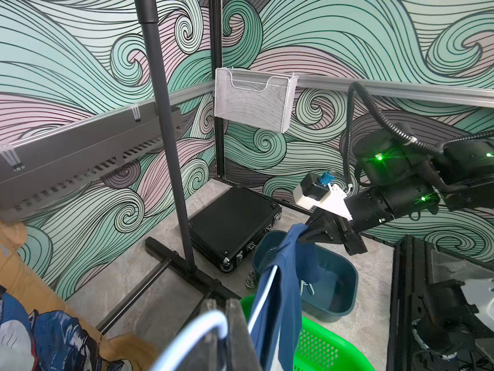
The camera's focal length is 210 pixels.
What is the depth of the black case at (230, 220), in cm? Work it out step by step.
Real span ≈ 20.2 cm
Edges: (211, 203), (256, 243)
Span in the image = sqrt((256 - 211)^2 + (243 - 203)^2) = 60 px
Depth = focal length * real span / span in the image = 210 * 20.2 / 60 = 70.7 cm
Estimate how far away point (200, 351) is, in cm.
6.5
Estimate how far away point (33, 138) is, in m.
0.411
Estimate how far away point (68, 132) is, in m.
0.444
